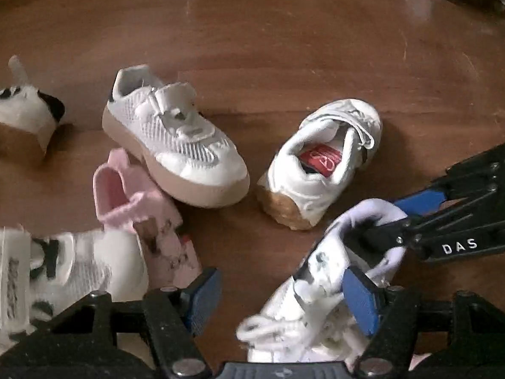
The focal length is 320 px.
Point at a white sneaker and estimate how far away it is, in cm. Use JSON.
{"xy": [336, 140], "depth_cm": 25.5}
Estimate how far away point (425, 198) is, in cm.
23.6
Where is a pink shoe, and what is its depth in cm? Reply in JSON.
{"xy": [130, 202], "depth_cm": 21.3}
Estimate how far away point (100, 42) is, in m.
0.342
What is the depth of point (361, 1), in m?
0.503
